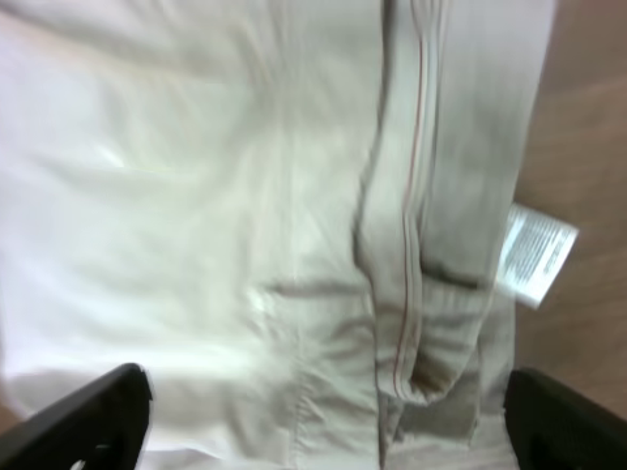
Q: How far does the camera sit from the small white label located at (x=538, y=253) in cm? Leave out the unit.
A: 19.9
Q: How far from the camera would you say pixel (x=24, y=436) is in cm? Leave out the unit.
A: 6.4
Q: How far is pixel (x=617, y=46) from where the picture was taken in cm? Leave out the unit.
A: 18.0
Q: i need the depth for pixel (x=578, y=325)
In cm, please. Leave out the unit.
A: 20.0
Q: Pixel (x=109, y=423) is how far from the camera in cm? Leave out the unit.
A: 8.0
